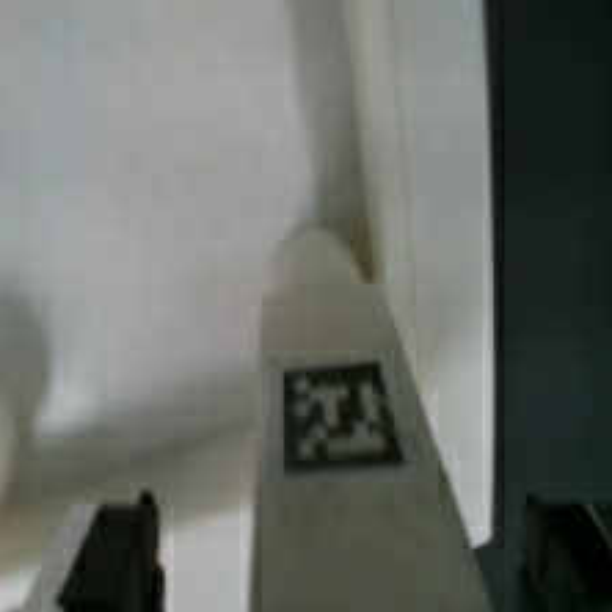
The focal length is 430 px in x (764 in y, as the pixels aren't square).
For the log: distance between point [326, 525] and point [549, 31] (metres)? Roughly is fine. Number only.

0.12

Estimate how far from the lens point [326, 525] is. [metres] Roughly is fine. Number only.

0.07

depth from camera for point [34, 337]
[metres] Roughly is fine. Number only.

0.13

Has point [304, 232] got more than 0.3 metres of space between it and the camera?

no

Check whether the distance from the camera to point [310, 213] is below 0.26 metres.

yes

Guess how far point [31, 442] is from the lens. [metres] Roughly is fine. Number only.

0.13

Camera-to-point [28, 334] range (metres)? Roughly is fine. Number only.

0.13

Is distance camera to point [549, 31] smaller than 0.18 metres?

yes

